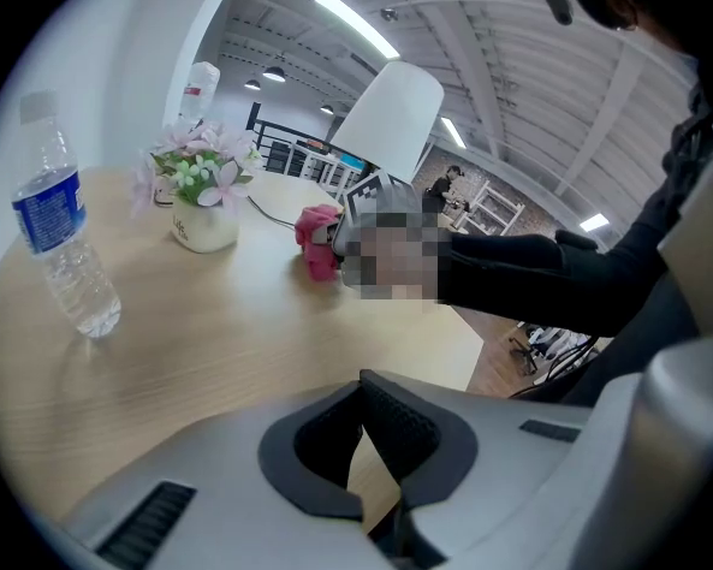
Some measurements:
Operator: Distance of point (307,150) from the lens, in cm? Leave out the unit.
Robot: 235.3
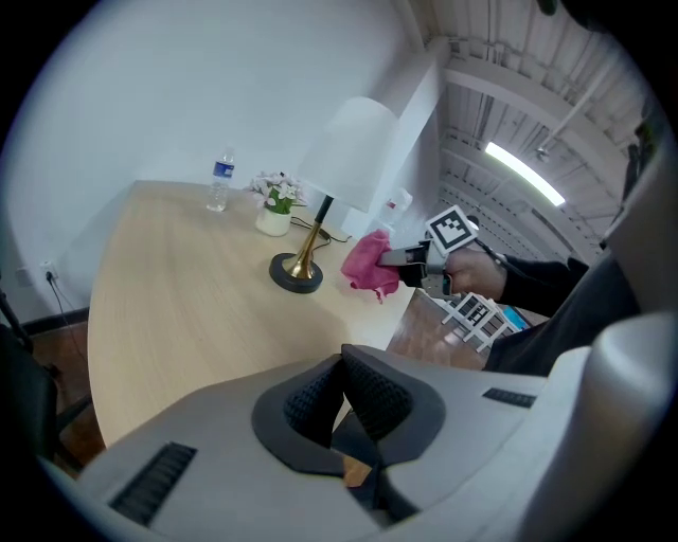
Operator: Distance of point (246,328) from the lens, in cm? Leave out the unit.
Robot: 21.0
